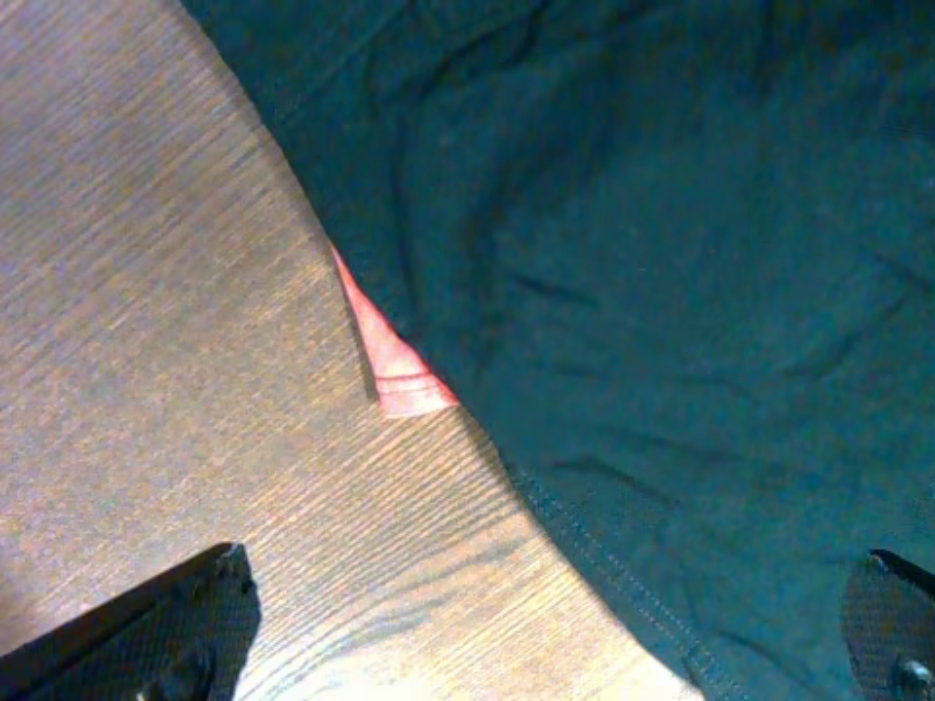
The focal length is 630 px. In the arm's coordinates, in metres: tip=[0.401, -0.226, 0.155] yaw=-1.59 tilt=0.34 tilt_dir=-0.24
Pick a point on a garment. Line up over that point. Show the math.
Garment: pixel (756, 236)
Where the gripper would land: (520, 403)
Error right in the image ≈ 0.087 m
Error up in the image ≈ 0.063 m
Image right, in the arm's axes = (cos(yaw), sin(yaw)) = (cos(-1.59), sin(-1.59)) = (-0.019, -1.000)
Image up, in the arm's axes = (-sin(yaw), cos(yaw)) = (1.000, -0.019)
Move = error right × image right + error up × image up = 0.087 × (-0.019, -1.000) + 0.063 × (1.000, -0.019) = (0.061, -0.088) m
New position = tip + move = (0.401, -0.226) + (0.061, -0.088) = (0.462, -0.314) m
Length of the move = √(0.061² + (-0.088)²) = 0.107 m
Lined up already (within 0.02 m)? 0.107 ≥ 0.02, so no
